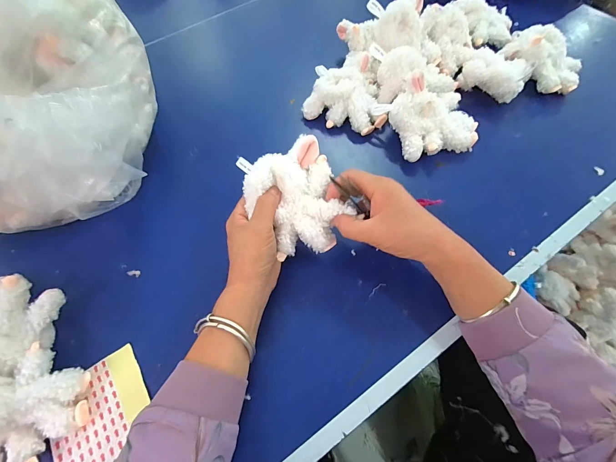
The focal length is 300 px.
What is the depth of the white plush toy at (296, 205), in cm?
35.7
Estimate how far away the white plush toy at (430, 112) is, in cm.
44.6
